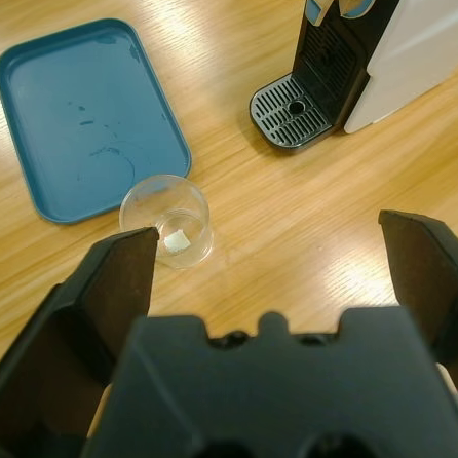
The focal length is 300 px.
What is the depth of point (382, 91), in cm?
31.6
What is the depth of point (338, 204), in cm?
36.1
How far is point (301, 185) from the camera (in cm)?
36.2
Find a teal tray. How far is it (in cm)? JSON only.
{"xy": [83, 113], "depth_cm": 35.3}
